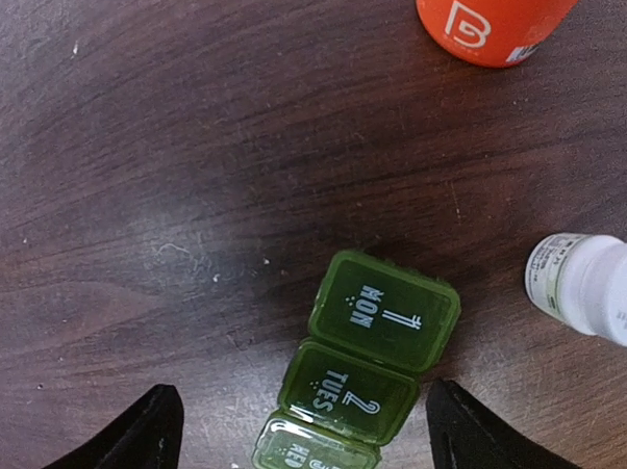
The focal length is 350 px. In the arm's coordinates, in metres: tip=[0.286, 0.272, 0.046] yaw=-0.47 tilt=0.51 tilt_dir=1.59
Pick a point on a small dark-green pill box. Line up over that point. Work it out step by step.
Small dark-green pill box: at (361, 369)
Going straight down, the gripper lands at: (310, 394)
Gap right in the picture ~ 0.016 m
Gap up in the picture ~ 0.009 m
Picture right, in the arm's axes = (cos(yaw), sin(yaw)) = (cos(-0.47), sin(-0.47)) = (0.892, -0.453)
Picture up, in the arm's axes = (-sin(yaw), cos(yaw)) = (0.453, 0.892)
Move = gap right * picture right + gap up * picture up = 0.016 * (0.892, -0.453) + 0.009 * (0.453, 0.892) = (0.018, 0.001) m
Goal = tip + move = (0.286, 0.272) + (0.018, 0.001) = (0.304, 0.273) m
Length of the move = sqrt(0.018**2 + 0.001**2) = 0.018 m
Lined up before moving (within 0.02 m)? 0.018 < 0.02, so yes
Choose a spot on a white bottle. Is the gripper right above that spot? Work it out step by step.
White bottle: at (585, 287)
Going straight down, the gripper lands at: (310, 394)
Gap right in the picture ~ 0.076 m
Gap up in the picture ~ 0.034 m
Picture right, in the arm's axes = (cos(yaw), sin(yaw)) = (cos(-0.47), sin(-0.47)) = (0.892, -0.453)
Picture up, in the arm's axes = (-sin(yaw), cos(yaw)) = (0.453, 0.892)
Move = gap right * picture right + gap up * picture up = 0.076 * (0.892, -0.453) + 0.034 * (0.453, 0.892) = (0.083, -0.004) m
Goal = tip + move = (0.286, 0.272) + (0.083, -0.004) = (0.369, 0.268) m
Length of the move = sqrt(0.083**2 + (-0.004)**2) = 0.083 m
Lined up (within 0.02 m)? 0.083 >= 0.02, so no
